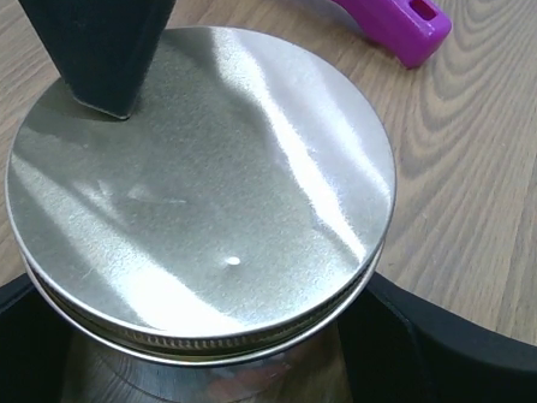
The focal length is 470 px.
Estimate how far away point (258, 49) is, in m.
0.12
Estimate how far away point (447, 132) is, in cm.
19.7
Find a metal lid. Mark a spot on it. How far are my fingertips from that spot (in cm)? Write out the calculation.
Where the fingertips would meet: at (205, 261), depth ≈ 14.9 cm
Metal lid: at (207, 223), depth ≈ 9.0 cm
Forward = object depth − fingertip depth = 9.0 − 14.9 = -5.9 cm
Right of the fingertips ≈ 0.3 cm
Down from the fingertips ≈ -1.5 cm
Distance = √(forward² + right² + down²) = √((-5.9)² + 0.3² + (-1.5)²) = 6.1 cm
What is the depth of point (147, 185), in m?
0.09
